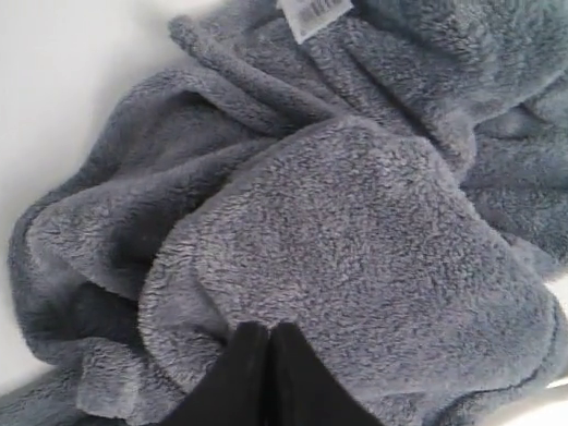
| the towel at pixel (350, 241) offset left or right | 0.03 metres right. |
| depth to the towel at pixel (350, 241) | 0.21 metres. |
